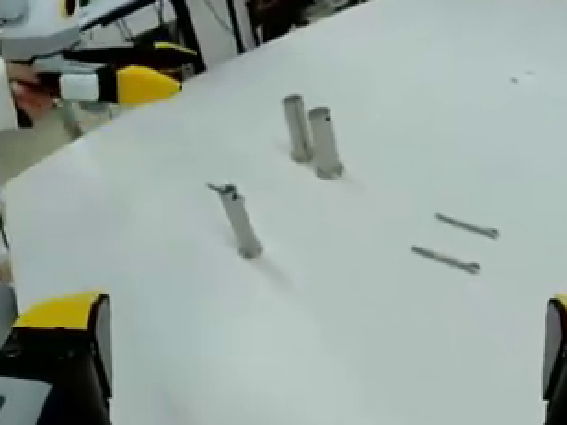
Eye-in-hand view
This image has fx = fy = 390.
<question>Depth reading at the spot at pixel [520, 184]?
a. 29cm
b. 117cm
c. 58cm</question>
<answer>a</answer>
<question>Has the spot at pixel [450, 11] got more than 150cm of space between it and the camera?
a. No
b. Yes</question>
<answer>a</answer>
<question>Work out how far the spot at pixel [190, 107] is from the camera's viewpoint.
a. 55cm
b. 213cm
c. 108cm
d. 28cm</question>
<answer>a</answer>
